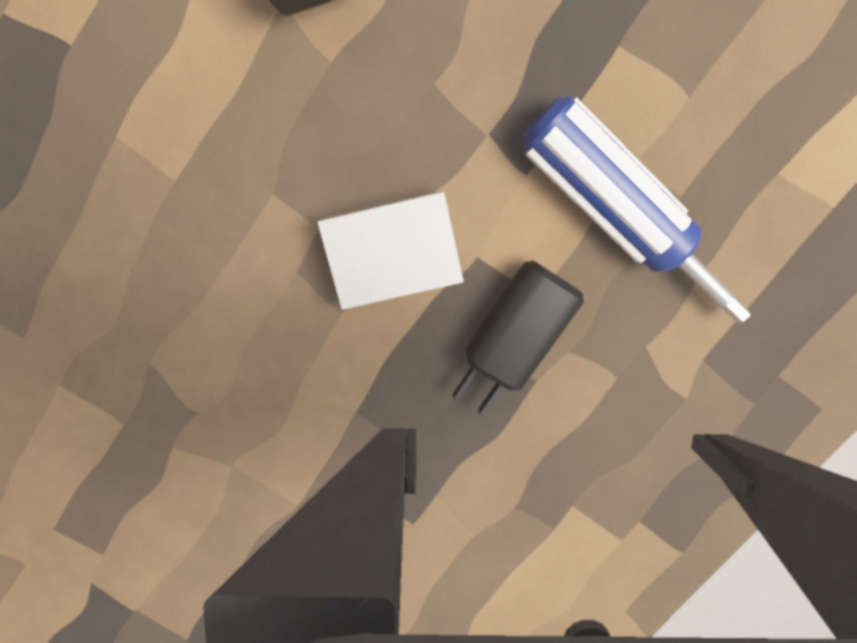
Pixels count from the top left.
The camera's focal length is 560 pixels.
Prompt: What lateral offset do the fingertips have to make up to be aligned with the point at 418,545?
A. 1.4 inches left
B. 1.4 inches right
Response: A

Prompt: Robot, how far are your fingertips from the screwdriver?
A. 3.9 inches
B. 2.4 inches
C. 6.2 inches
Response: A

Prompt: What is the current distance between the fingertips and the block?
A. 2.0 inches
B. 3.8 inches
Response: B

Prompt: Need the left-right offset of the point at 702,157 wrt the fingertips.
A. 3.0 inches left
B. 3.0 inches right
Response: B

